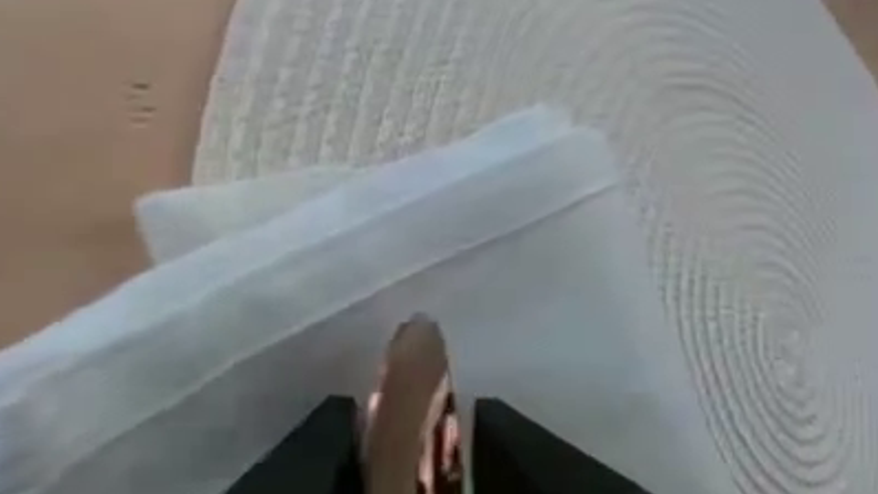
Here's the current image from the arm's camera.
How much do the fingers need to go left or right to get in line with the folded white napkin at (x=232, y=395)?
2.7 centimeters to the left.
